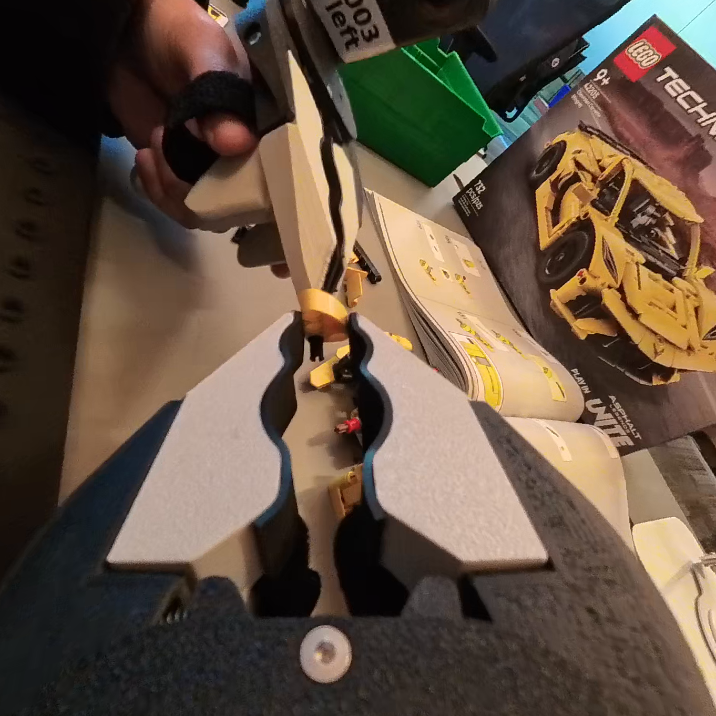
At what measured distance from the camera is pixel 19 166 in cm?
18.2

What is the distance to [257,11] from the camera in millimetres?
152

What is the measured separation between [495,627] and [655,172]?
527mm

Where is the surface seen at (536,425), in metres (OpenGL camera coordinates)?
(0.141, -0.055, -0.352)

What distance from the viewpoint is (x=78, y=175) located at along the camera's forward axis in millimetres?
205

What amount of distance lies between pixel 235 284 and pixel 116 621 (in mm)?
228

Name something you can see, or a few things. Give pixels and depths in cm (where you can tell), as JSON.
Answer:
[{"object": "green bin", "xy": [418, 103], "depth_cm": 47.3}, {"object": "open instruction booklet", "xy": [472, 310]}]

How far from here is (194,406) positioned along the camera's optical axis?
0.091 metres

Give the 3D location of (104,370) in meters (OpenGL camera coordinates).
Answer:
(-0.115, -0.006, -0.182)

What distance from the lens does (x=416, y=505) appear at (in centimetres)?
7.2

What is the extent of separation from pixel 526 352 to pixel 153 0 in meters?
0.385

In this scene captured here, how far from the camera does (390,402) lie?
0.311 ft

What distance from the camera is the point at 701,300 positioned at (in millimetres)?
417

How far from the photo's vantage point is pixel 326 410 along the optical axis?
0.255 metres
